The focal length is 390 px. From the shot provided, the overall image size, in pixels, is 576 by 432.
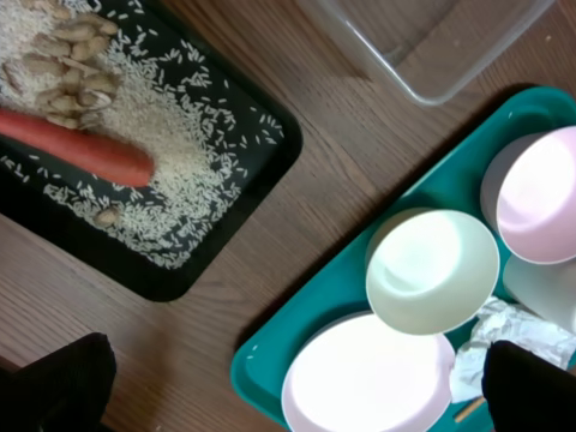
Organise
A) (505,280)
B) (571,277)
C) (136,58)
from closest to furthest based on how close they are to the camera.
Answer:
(136,58) → (571,277) → (505,280)

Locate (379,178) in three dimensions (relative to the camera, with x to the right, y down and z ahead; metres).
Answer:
(0.083, -0.034, 0.348)

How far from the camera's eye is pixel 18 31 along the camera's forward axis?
27.6 centimetres

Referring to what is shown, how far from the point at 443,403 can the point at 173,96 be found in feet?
1.344

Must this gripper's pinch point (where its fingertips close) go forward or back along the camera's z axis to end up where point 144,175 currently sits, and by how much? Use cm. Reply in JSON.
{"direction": "forward", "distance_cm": 20.9}

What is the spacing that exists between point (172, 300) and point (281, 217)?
12.8 centimetres

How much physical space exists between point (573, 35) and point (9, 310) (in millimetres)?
550

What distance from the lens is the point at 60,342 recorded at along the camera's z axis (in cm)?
36.9

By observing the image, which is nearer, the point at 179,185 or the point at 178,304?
the point at 179,185

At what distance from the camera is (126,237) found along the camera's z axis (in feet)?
1.111

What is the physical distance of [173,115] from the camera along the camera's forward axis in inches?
12.07

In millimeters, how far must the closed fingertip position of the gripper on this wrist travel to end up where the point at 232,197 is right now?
251

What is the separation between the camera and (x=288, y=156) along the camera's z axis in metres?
0.328

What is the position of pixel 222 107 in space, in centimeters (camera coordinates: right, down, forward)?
(-5.2, -8.6, 31.1)

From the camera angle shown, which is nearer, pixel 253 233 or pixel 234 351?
pixel 253 233

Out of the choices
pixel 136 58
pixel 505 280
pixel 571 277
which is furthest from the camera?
pixel 505 280

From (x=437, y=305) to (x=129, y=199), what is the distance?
292 mm

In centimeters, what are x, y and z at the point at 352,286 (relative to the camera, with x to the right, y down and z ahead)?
(6.3, 6.8, 37.8)

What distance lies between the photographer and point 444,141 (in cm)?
34.3

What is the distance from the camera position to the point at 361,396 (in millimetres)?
422

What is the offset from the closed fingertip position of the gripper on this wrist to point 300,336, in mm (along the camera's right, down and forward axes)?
(11, 87, 295)

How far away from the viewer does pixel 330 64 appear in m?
0.312

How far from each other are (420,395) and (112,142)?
403mm

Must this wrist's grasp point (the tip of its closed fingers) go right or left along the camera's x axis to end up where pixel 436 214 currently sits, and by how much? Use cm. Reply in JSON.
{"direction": "right", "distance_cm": 12.2}

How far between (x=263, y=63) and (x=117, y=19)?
0.109 meters

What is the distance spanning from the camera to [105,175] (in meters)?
0.299
